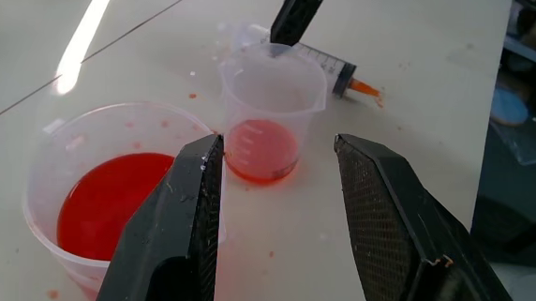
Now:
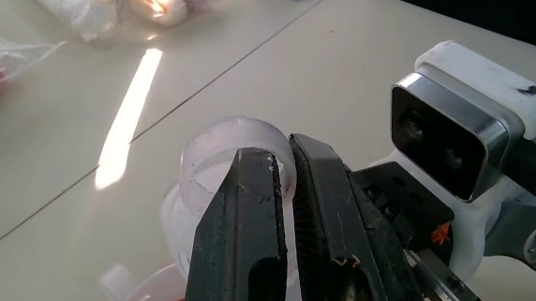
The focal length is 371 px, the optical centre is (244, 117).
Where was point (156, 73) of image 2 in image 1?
[113, 1]
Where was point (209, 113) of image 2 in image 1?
[162, 35]
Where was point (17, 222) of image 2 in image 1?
out of view
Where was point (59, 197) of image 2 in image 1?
[15, 105]
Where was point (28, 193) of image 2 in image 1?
out of view
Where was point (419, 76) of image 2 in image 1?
moved
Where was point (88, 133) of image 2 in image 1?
[44, 52]
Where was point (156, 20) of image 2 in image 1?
out of view
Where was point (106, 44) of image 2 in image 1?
out of view
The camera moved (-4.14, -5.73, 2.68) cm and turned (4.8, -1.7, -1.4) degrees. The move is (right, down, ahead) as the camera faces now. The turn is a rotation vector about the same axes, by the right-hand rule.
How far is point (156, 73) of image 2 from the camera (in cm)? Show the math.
Match in image 1: (113, 1)
Lens distortion: small
Without the rotation = (113, 1) rotated by (-4.8, 1.7, 1.4) degrees = (130, 32)
Shift in y = 32 - 73 = -41 px
Pixels from centre = 32 - 117 = -85 px
Depth = (focal length · move down - pixels from centre · move ahead) / shift = (371 · (-5.73) - (-85) · 2.68) / (-41) = (-2125.83 - (-227.8)) / (-41) = -1898.03 / (-41) = 46.3 cm
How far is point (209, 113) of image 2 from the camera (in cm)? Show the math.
Match in image 1: (162, 35)
Lens distortion: small
Without the rotation = (162, 35) rotated by (-4.8, 1.7, 1.4) degrees = (176, 66)
Shift in y = 66 - 113 = -47 px
Pixels from centre = 66 - 117 = -51 px
Depth = (focal length · move down - pixels from centre · move ahead) / shift = (371 · (-5.73) - (-51) · 2.68) / (-47) = (-2125.83 - (-136.68)) / (-47) = -1989.15 / (-47) = 42.3 cm
